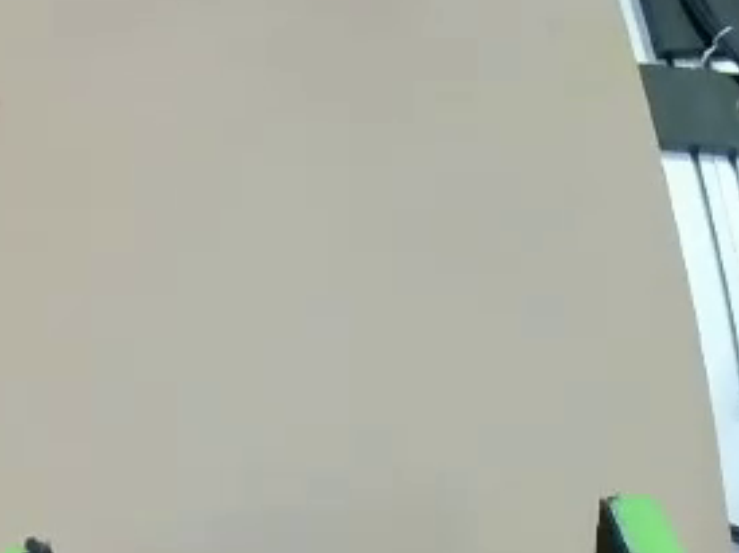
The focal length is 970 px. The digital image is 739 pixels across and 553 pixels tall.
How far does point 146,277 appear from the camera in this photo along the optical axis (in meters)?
0.466

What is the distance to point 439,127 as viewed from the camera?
498mm

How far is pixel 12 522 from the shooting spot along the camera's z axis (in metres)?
0.431

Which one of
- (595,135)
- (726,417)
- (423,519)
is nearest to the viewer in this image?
(423,519)

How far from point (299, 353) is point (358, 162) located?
10.2 cm

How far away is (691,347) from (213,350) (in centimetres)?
24.1

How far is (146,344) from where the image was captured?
0.458 metres

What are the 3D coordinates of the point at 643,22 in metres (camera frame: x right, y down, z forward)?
(0.207, -0.187, 0.691)

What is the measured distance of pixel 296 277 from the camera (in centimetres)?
47.2

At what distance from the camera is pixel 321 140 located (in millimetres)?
491

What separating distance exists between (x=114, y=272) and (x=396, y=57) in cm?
18.5

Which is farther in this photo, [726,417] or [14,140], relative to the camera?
[726,417]

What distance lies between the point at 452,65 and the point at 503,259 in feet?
0.356

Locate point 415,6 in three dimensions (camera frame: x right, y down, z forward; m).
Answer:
(0.027, -0.147, 0.517)

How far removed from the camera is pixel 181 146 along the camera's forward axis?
1.592 ft

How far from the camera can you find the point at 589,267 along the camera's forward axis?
0.487 metres

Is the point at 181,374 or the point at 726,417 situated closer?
the point at 181,374

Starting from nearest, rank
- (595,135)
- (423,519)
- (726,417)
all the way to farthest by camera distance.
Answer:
(423,519) → (595,135) → (726,417)

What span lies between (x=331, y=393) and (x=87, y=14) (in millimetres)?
244

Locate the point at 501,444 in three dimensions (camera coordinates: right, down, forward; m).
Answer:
(0.064, 0.080, 0.460)

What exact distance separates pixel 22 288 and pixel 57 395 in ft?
0.187

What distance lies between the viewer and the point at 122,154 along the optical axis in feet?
1.580

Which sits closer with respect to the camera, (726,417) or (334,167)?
(334,167)
